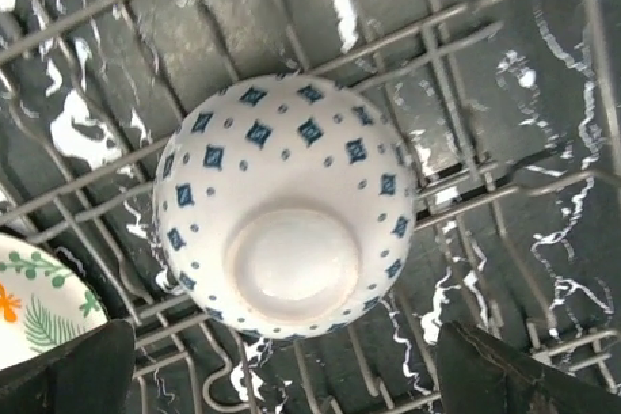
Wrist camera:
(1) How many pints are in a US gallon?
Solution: Eight pints.
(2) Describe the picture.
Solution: An upside-down white bowl with a blue pattern sits on a metal wire rack over a dark marbled surface, with part of a leaf-patterned dish at the left and dark gripper fingers at the bottom corners.
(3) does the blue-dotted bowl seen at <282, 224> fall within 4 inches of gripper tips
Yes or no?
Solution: Yes.
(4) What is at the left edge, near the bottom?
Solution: It is part of a white dish decorated with green leaves and an orange flower.
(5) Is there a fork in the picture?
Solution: No, there is no fork in view.
